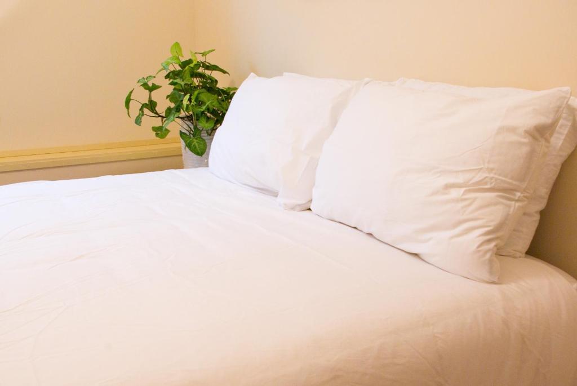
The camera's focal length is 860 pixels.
- I'm curious how wide the potted plant at x=186, y=102 is. Give it in cm. Format: JSON
- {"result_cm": 39}
